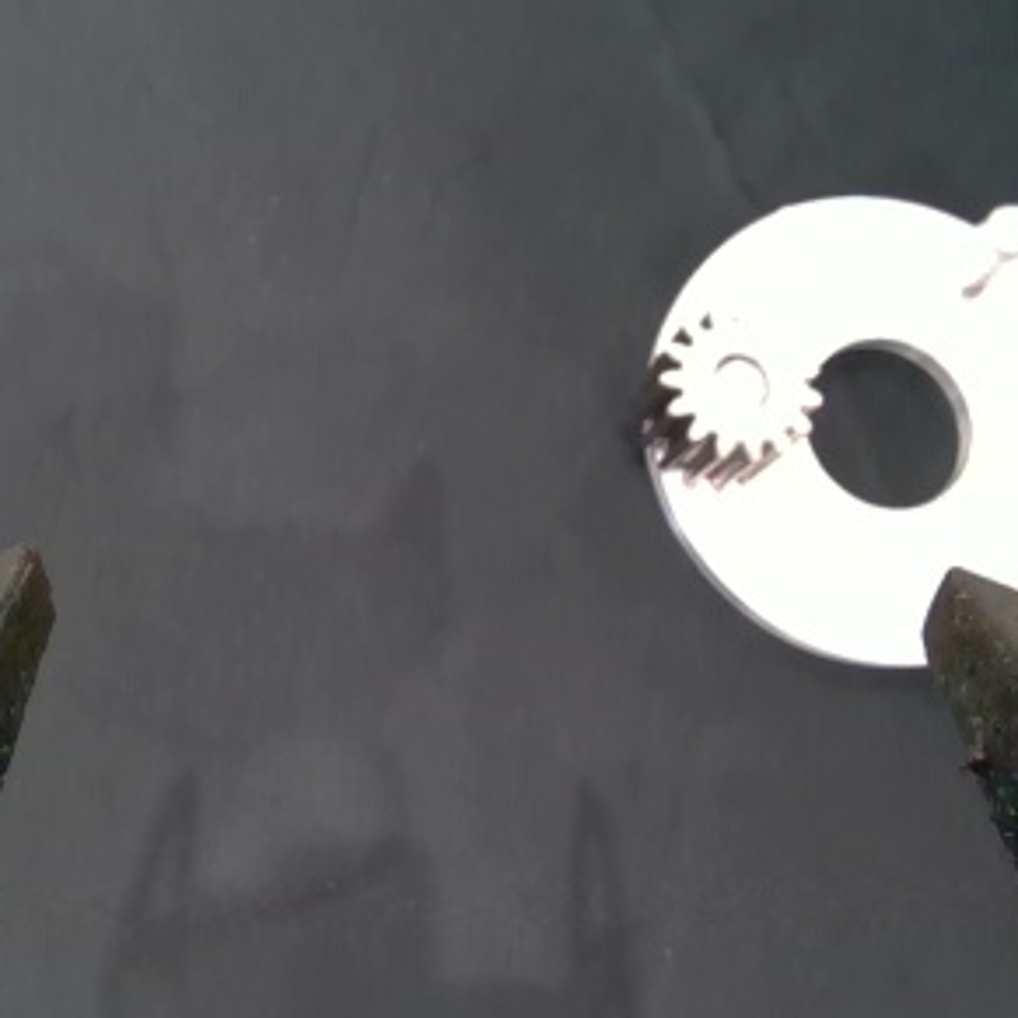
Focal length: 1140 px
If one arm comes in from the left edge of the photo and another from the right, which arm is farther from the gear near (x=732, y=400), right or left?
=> Left.
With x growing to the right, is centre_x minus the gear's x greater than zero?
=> No.
